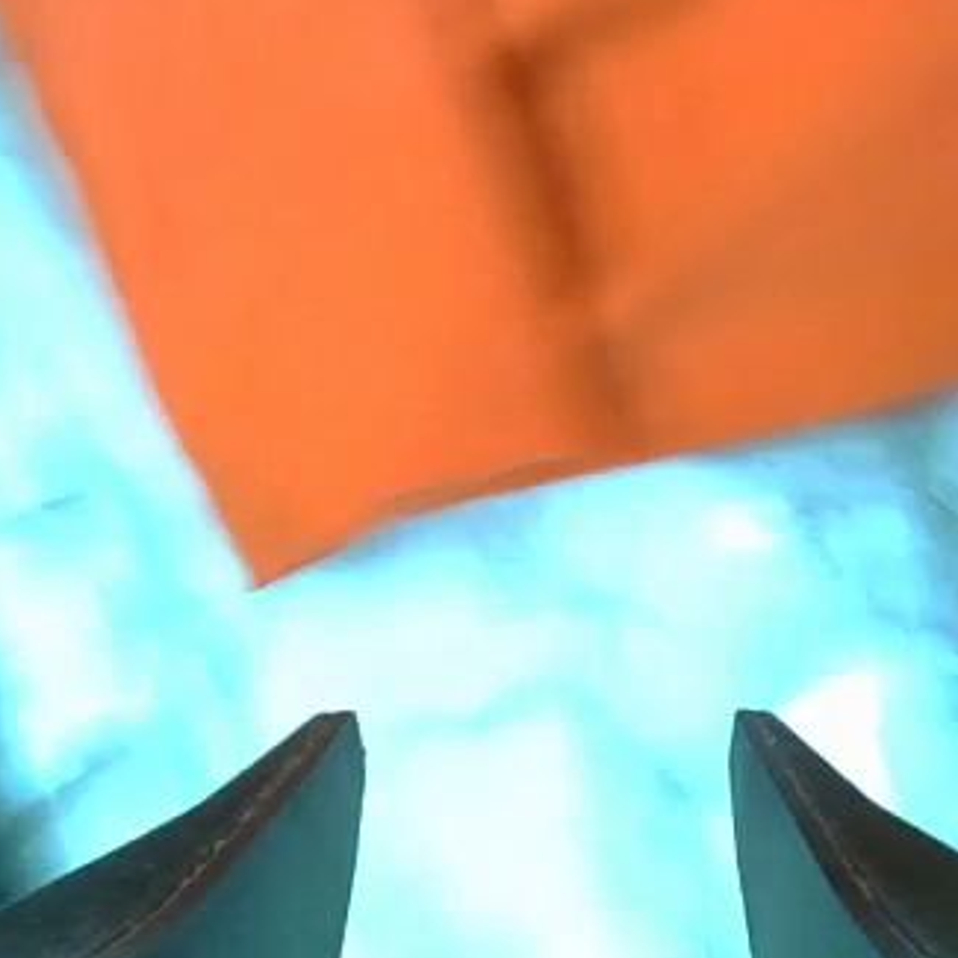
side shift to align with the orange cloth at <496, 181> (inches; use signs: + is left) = 0.3
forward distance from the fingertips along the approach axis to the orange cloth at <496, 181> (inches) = 3.6
